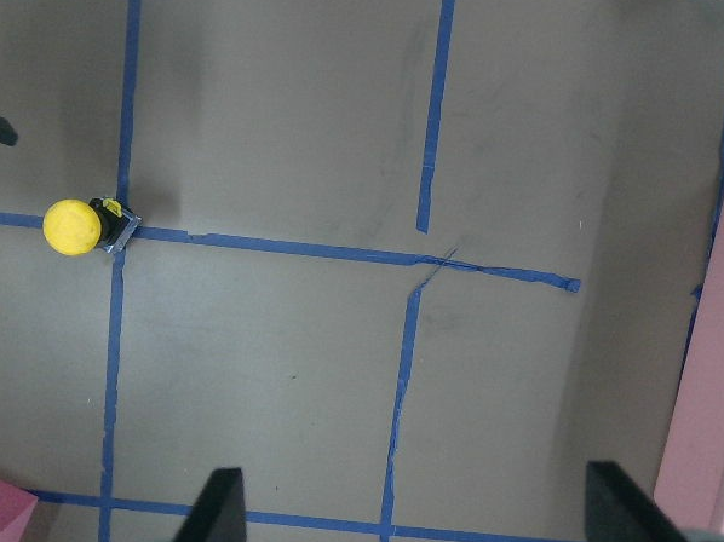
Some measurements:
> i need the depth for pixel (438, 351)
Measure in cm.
~47cm
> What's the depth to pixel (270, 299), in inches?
~18in
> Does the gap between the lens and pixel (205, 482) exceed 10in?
yes
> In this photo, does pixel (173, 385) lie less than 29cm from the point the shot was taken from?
no
